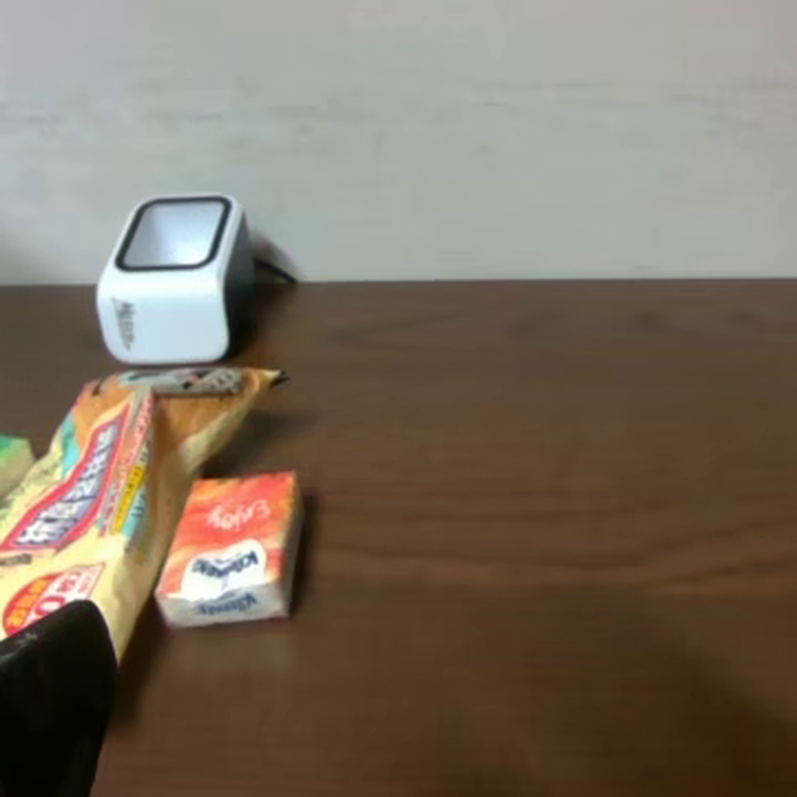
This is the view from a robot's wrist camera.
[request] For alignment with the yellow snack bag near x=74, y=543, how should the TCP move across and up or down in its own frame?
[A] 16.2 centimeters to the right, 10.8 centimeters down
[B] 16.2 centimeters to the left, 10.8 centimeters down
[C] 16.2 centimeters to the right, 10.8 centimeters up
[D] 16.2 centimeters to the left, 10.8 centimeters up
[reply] B
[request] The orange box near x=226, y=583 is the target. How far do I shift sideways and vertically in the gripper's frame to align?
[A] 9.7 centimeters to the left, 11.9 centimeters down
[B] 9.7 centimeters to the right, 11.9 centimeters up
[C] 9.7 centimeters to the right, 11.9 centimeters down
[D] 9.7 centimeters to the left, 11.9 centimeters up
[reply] A
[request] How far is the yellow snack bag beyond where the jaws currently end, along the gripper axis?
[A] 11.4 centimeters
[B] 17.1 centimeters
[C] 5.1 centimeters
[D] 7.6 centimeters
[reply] B
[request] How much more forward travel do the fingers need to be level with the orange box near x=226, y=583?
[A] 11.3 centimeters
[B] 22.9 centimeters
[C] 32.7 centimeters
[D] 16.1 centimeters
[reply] D
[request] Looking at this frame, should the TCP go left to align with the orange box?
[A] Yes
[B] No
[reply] A
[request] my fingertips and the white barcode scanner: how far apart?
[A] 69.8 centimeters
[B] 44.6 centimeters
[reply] B
